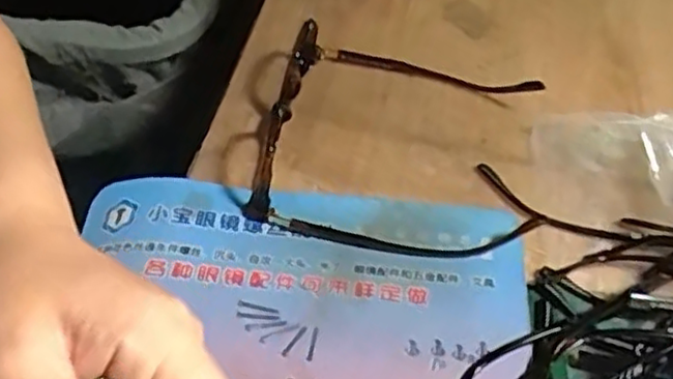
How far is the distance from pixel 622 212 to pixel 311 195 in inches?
6.75

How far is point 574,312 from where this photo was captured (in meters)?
0.355

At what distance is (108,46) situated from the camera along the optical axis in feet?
2.073

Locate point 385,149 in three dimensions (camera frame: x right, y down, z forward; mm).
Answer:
(29, -23, 417)

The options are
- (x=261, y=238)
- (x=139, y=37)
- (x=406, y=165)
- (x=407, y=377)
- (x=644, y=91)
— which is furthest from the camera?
(x=139, y=37)

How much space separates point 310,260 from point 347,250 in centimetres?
2.0

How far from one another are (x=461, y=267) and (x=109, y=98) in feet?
1.498

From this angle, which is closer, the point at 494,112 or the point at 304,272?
the point at 304,272

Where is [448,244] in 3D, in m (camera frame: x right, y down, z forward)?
(0.059, 0.029, 0.373)

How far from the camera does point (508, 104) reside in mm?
441

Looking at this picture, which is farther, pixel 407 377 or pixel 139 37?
pixel 139 37

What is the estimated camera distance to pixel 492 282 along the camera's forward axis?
36.1 centimetres

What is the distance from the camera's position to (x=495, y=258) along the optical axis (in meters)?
0.369

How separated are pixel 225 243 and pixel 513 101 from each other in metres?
0.199

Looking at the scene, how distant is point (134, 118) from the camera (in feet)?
2.283

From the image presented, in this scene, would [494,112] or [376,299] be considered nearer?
[376,299]

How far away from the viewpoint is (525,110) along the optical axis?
436mm

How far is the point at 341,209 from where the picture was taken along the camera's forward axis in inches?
14.85

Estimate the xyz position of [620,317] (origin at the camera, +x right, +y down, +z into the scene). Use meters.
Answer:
(0.139, 0.063, 0.349)

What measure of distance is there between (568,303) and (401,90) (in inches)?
6.74

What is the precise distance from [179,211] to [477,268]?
15.9 cm

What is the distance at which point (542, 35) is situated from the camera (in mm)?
497

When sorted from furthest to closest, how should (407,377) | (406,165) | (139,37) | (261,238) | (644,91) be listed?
1. (139,37)
2. (644,91)
3. (406,165)
4. (261,238)
5. (407,377)
